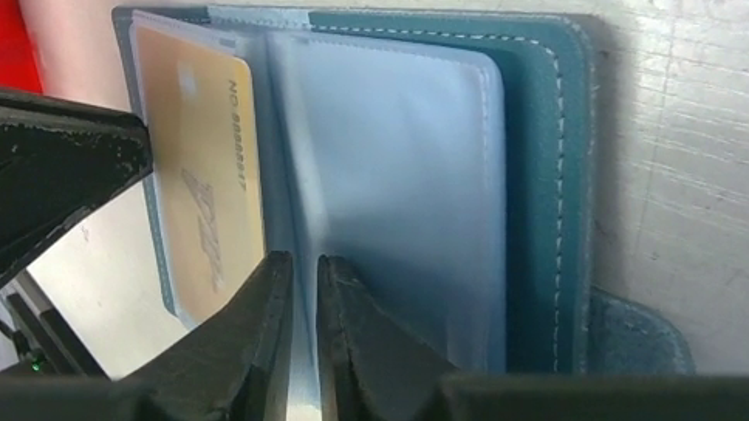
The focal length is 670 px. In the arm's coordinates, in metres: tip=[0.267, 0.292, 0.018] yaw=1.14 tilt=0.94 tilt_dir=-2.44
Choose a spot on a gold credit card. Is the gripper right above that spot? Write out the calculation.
Gold credit card: pixel (197, 84)
Going straight down, the gripper lands at: (309, 267)
Offset right in the picture ≈ -0.036 m
Offset up in the picture ≈ 0.034 m
Picture right, in the arm's axes = (cos(yaw), sin(yaw)) = (cos(1.14), sin(1.14)) = (0.418, 0.909)
Picture up, in the arm's axes = (-sin(yaw), cos(yaw)) = (-0.909, 0.418)
Move = offset right * picture right + offset up * picture up = -0.036 * (0.418, 0.909) + 0.034 * (-0.909, 0.418) = (-0.046, -0.019) m
Goal = tip + move = (0.267, 0.292) + (-0.046, -0.019) = (0.221, 0.273) m
Distance to move = sqrt((-0.046)^2 + (-0.019)^2) = 0.050 m
Lined up (within 0.02 m)? 0.050 >= 0.02, so no
